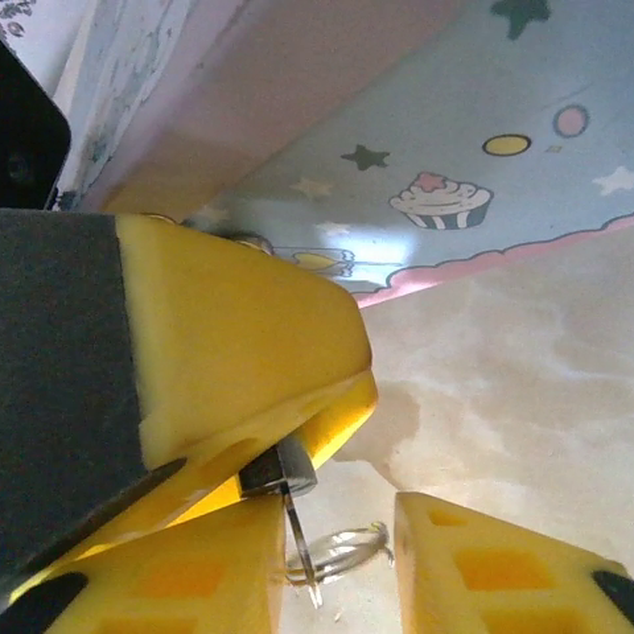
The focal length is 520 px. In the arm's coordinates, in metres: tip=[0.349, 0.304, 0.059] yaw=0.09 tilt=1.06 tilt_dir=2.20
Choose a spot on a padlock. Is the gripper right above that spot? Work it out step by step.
Padlock: pixel (274, 468)
Where the gripper would land: (340, 518)
Gap right in the image ≈ -0.002 m
Gap up in the image ≈ 0.008 m
Image right, in the arm's axes = (cos(yaw), sin(yaw)) = (cos(0.09), sin(0.09)) = (0.996, 0.090)
Image up, in the arm's axes = (-sin(yaw), cos(yaw)) = (-0.090, 0.996)
Move = gap right × image right + gap up × image up = -0.002 × (0.996, 0.090) + 0.008 × (-0.090, 0.996) = (-0.003, 0.008) m
Goal = tip + move = (0.349, 0.304) + (-0.003, 0.008) = (0.346, 0.312) m
Length of the move = √((-0.003)² + 0.008²) = 0.009 m
Lined up (within 0.02 m)? 0.009 < 0.02, so yes
